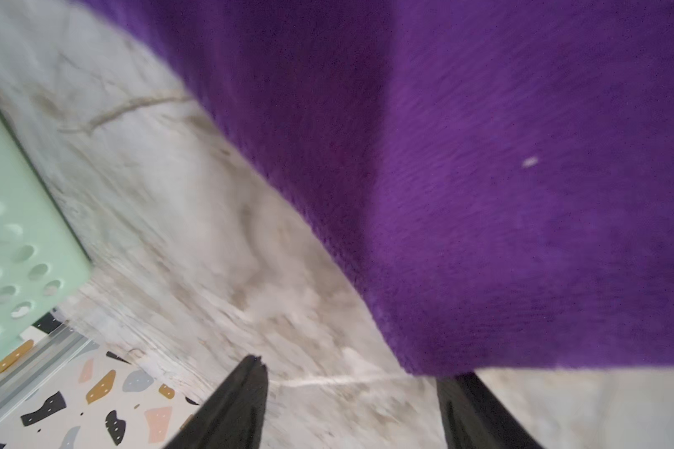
**Tell me how far the end effector's fingertips are from the mint green basket seen at (21,260). Measure in cm. Roughly is fine.**
17 cm

**What two moves in the plane at right angles to the fingers would put the TCP in line with the purple dishcloth seen at (494,111) (cm)? Roughly is fine.**
right by 2 cm, then up by 8 cm

